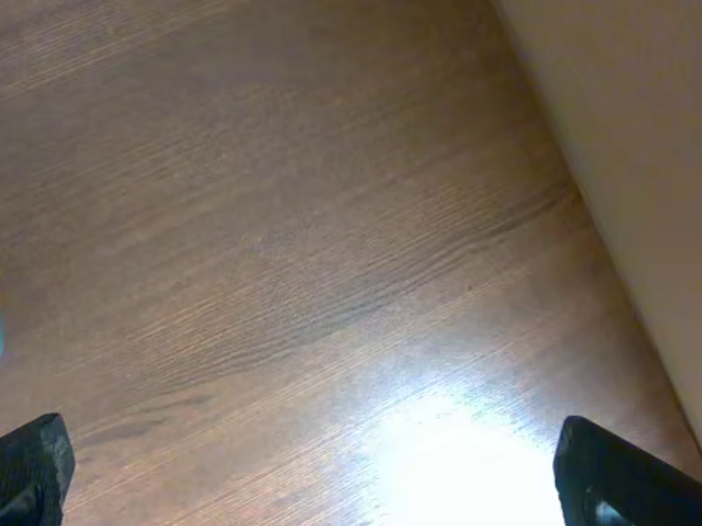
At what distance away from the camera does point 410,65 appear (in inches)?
16.80

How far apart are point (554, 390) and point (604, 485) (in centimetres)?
40.1

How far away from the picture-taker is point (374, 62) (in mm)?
419

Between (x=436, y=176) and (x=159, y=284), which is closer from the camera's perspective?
(x=159, y=284)

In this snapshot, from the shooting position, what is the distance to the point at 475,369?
1.419 ft

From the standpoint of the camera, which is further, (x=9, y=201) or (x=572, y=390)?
(x=572, y=390)

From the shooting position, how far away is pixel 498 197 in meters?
0.44

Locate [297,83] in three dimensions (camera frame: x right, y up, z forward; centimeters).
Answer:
(-4.5, 14.9, 40.3)

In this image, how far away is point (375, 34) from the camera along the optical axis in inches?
16.56

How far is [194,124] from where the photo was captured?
1.256ft

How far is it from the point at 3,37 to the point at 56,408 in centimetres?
28.6

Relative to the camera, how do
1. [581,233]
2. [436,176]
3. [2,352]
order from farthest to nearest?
[581,233], [436,176], [2,352]

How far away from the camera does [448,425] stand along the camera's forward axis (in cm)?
42.5

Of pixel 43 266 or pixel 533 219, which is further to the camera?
pixel 533 219

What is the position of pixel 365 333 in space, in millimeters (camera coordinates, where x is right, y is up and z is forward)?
(11, -58, 410)

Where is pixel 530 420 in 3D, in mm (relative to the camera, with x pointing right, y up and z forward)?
(157, -139, 444)

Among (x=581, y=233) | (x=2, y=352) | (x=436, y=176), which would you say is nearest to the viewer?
(x=2, y=352)

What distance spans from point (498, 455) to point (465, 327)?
0.381ft

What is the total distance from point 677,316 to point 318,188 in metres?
0.32

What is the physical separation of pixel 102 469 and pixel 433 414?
267 millimetres

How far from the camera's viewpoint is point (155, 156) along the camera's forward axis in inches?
14.75

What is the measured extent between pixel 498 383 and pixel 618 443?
0.37 m

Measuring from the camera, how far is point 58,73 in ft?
1.18
